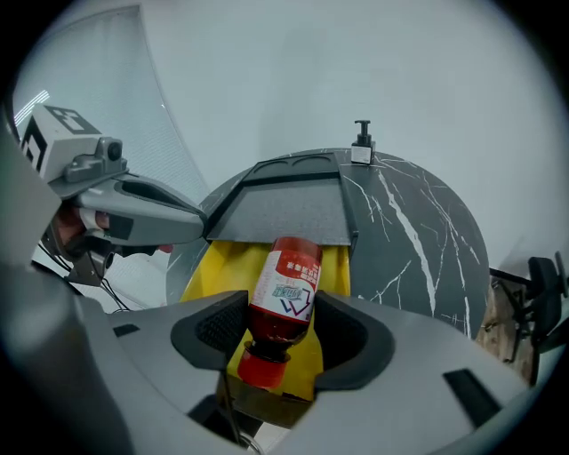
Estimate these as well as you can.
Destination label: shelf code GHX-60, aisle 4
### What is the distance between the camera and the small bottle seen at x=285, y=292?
0.081 metres

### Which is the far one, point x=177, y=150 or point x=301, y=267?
Point x=177, y=150

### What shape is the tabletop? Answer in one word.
Round

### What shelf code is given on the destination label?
The shelf code is GHX-60.

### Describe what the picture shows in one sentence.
A gripper holds a red bottle with a white label over a box with a yellow interior on a dark, white-veined table, with a pump bottle near the back and another gripper on the left.

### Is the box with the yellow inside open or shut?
The box is open.

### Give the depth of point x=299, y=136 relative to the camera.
0.604 metres

